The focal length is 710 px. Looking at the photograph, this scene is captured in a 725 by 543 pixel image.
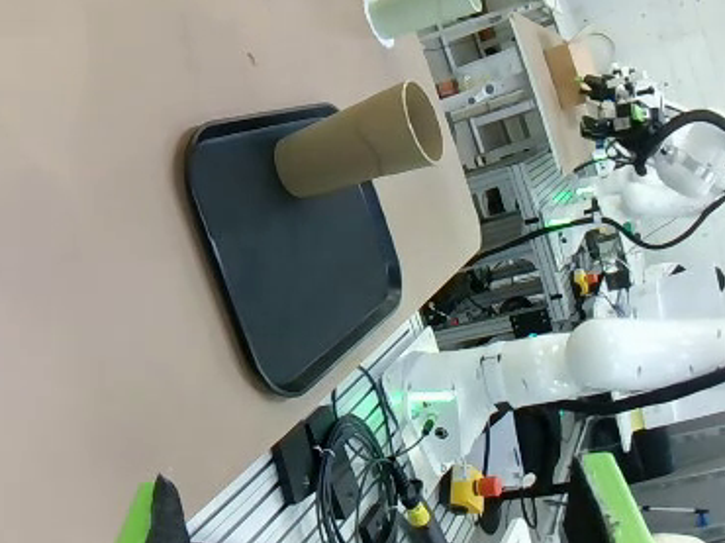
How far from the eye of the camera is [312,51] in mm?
855

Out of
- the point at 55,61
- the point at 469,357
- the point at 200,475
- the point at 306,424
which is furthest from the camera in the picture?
the point at 469,357

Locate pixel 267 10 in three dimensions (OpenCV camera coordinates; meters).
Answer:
(-0.108, -0.302, 0.780)

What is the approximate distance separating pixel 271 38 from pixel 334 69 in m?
0.14

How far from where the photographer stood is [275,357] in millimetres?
649

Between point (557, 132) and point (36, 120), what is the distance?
223.8 cm

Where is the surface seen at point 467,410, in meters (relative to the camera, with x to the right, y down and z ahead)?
(0.174, 0.229, 1.150)

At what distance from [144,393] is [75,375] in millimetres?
64

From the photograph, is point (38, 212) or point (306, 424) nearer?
point (38, 212)

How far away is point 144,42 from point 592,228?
7.664 feet

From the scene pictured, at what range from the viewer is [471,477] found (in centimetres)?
125.2

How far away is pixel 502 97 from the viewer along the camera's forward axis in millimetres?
2521

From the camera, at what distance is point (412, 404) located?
1.14m

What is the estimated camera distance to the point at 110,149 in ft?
1.72

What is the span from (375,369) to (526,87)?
1686 millimetres

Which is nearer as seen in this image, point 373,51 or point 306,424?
point 306,424

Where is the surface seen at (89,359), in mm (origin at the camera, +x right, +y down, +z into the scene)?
(-189, 61, 464)

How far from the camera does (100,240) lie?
0.50 m

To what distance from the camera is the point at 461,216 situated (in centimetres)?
119.3

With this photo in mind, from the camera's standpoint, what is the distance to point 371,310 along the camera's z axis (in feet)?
2.72

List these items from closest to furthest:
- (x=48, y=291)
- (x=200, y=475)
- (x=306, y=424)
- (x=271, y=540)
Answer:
(x=48, y=291)
(x=200, y=475)
(x=271, y=540)
(x=306, y=424)

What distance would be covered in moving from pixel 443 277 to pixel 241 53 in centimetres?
48.6

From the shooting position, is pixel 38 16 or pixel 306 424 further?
pixel 306 424
